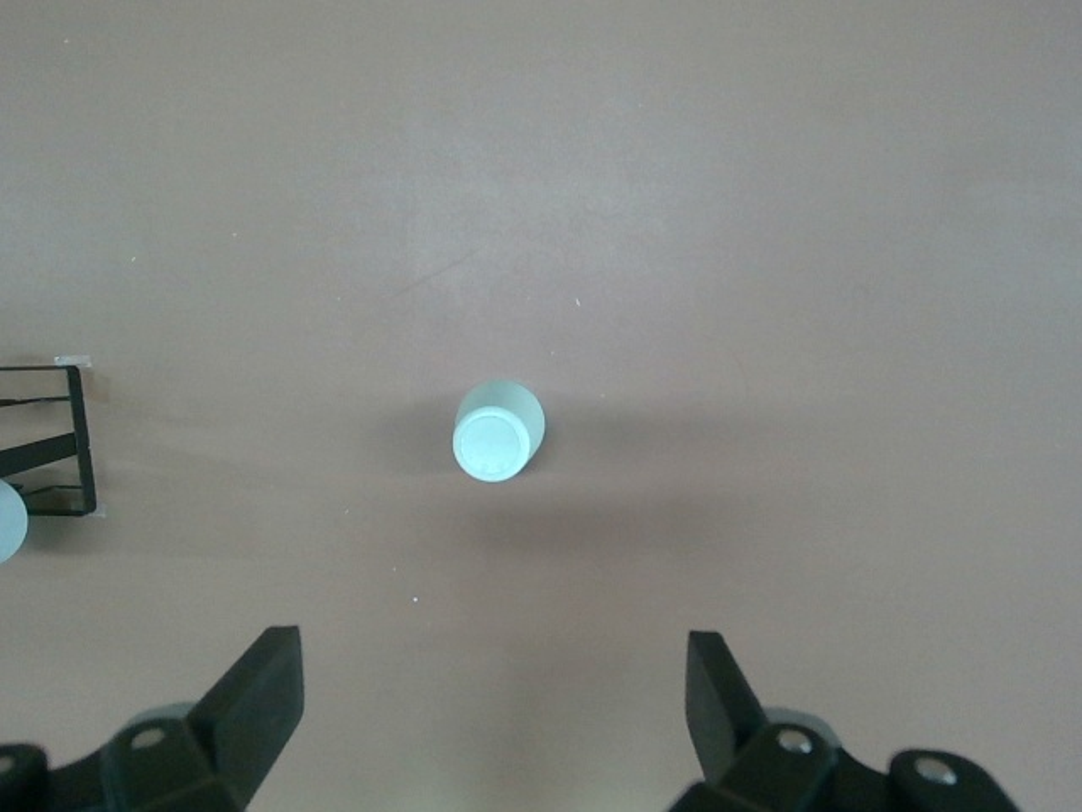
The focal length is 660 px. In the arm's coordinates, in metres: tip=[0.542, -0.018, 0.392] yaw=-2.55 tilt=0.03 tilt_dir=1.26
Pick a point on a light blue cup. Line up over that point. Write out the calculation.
Light blue cup: pixel (501, 418)
Where the gripper would land: (538, 421)
Gap right in the picture ~ -0.025 m
Gap up in the picture ~ 0.012 m
Picture right, in the arm's axes = (cos(yaw), sin(yaw)) = (cos(-2.55), sin(-2.55)) = (-0.830, -0.558)
Picture up, in the arm's axes = (-sin(yaw), cos(yaw)) = (0.558, -0.830)
Move = gap right * picture right + gap up * picture up = -0.025 * (-0.830, -0.558) + 0.012 * (0.558, -0.830) = (0.027, 0.004) m
New position = tip + move = (0.542, -0.018) + (0.027, 0.004) = (0.569, -0.014) m
Distance to move = sqrt(0.027**2 + 0.004**2) = 0.027 m
Lined up to begin with (within 0.02 m)? 0.027 >= 0.02, so no
